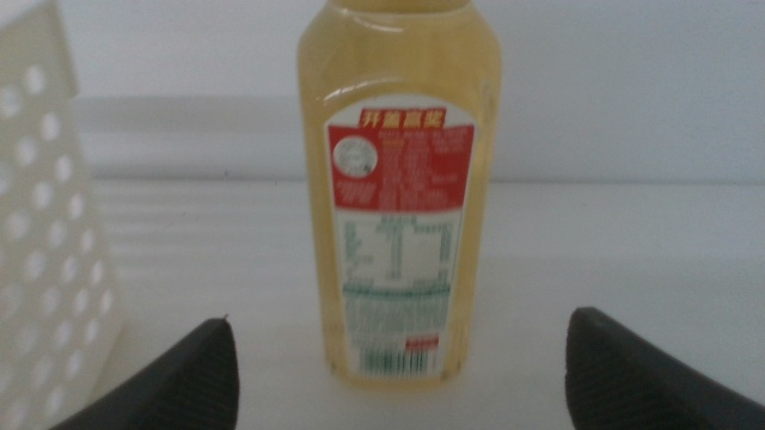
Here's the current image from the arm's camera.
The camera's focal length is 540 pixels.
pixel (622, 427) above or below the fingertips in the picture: below
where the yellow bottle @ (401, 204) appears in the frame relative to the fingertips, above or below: above
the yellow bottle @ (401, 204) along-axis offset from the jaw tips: 5.3 centimeters
